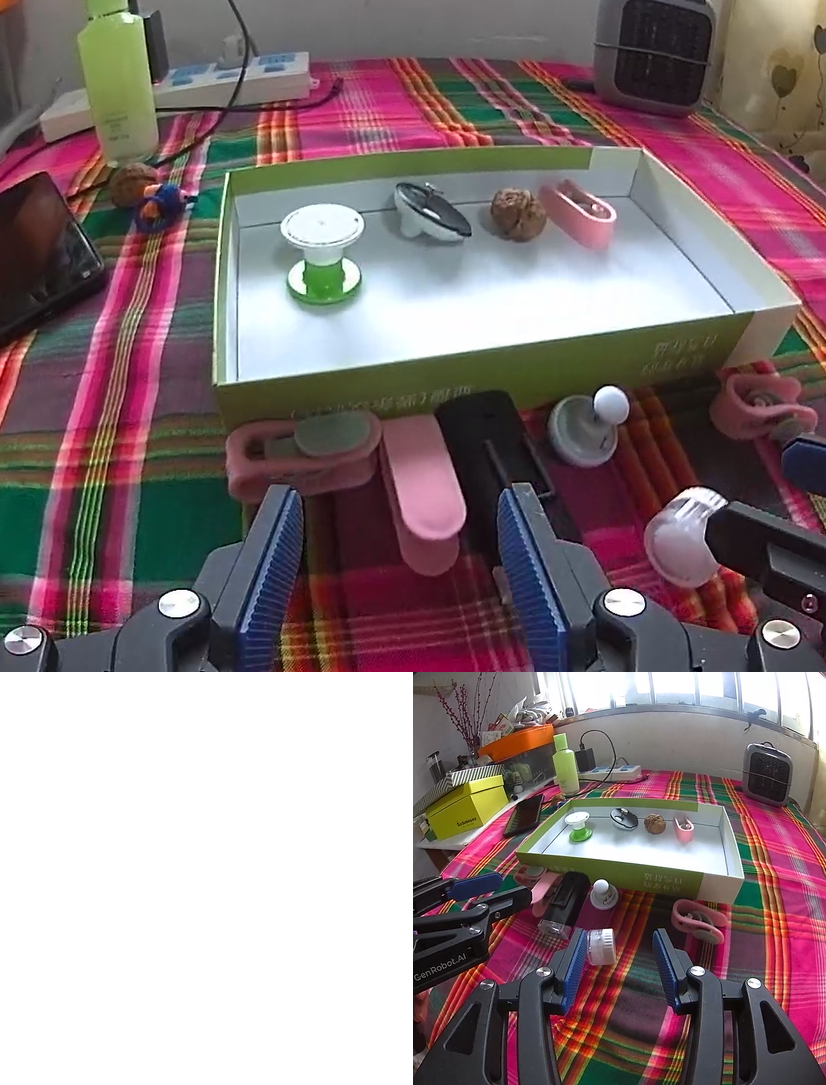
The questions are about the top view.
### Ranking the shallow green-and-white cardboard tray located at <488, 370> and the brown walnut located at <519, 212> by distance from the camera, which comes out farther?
brown walnut

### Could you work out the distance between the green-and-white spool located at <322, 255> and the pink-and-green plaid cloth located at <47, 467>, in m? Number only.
0.139

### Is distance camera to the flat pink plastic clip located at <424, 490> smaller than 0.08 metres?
No.

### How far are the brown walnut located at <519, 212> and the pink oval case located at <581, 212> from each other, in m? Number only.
0.036

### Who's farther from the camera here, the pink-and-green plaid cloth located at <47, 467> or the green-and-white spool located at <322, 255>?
green-and-white spool

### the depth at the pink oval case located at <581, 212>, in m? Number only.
0.266

